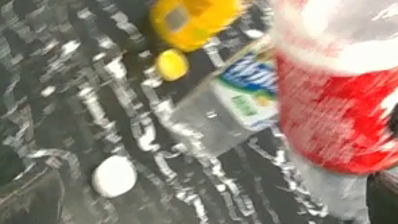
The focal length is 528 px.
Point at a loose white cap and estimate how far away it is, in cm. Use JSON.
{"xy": [113, 176], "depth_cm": 43.4}
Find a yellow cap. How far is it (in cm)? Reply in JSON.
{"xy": [172, 65], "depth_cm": 54.9}
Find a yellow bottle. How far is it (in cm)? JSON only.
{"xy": [208, 4], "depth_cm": 52.3}
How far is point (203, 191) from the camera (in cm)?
51.1
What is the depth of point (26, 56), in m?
0.447
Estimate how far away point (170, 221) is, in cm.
46.9
